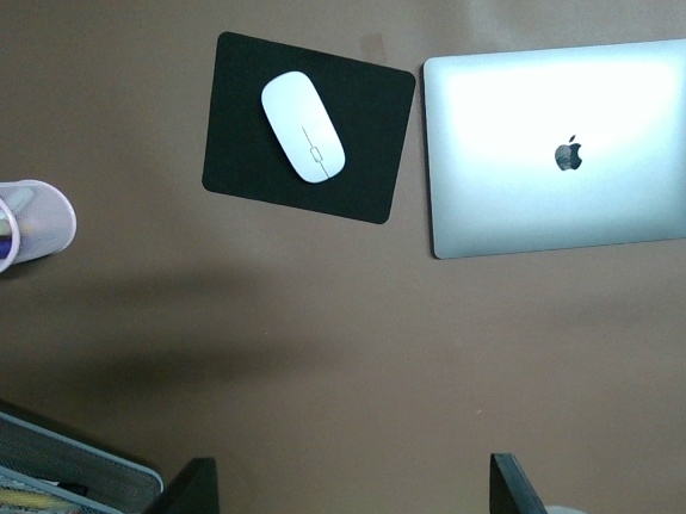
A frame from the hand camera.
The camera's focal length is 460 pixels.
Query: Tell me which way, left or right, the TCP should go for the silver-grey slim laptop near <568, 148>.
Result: To reach the silver-grey slim laptop near <568, 148>, the hand has to go right.
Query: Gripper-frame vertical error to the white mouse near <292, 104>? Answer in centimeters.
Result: The up/down offset of the white mouse near <292, 104> from the tool axis, in the gripper's own frame, is 22.3 cm up.
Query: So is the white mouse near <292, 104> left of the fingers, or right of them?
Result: The white mouse near <292, 104> lies to the gripper's left.
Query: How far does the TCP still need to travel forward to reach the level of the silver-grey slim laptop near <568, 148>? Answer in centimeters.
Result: The approach depth from the fingertips to the silver-grey slim laptop near <568, 148> is about 35.2 cm.
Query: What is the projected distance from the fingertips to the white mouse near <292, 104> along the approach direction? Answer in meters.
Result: In the gripper's forward direction, the gap from the tips to the white mouse near <292, 104> measures 0.319 m.
